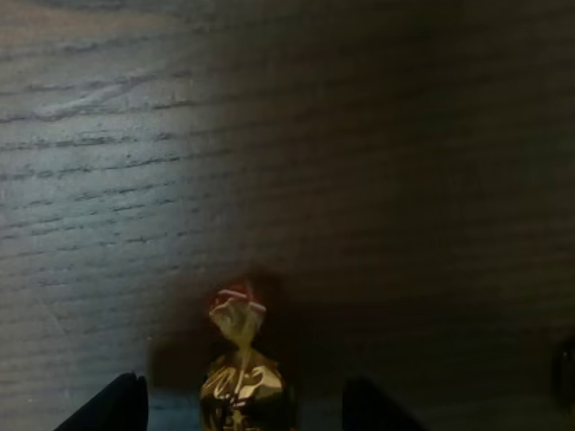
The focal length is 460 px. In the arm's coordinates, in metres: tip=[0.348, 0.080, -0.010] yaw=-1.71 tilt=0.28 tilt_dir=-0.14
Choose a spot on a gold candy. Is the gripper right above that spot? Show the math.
Gold candy: at (247, 399)
Spot straight below the gripper: (252, 377)
Error right in the picture ≈ -0.001 m
Error up in the picture ≈ 0.001 m
Picture right, in the arm's axes = (cos(yaw), sin(yaw)) = (cos(-1.71), sin(-1.71)) = (-0.139, -0.990)
Picture up, in the arm's axes = (-sin(yaw), cos(yaw)) = (0.990, -0.139)
Move = error right · picture right + error up · picture up = -0.001 · (-0.139, -0.990) + 0.001 · (0.990, -0.139) = (0.001, 0.001) m
New position = tip + move = (0.348, 0.080) + (0.001, 0.001) = (0.349, 0.081) m
Length of the move = √(0.001² + 0.001²) = 0.001 m
Lined up (within 0.02 m)? 0.001 < 0.02, so yes
